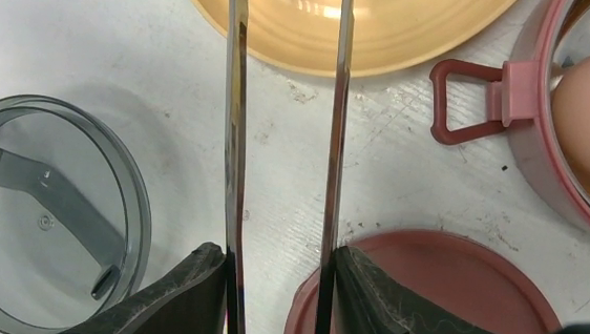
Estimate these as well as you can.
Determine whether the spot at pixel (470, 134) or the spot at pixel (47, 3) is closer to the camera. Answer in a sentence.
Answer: Of the two, the spot at pixel (470, 134) and the spot at pixel (47, 3), the one nearest the camera is the spot at pixel (470, 134).
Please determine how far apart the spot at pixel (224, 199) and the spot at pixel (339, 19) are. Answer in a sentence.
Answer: The real-world distance between the spot at pixel (224, 199) and the spot at pixel (339, 19) is approximately 11.9 centimeters.
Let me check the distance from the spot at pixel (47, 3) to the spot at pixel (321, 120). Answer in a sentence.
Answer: The straight-line distance between the spot at pixel (47, 3) and the spot at pixel (321, 120) is 19.6 centimeters.
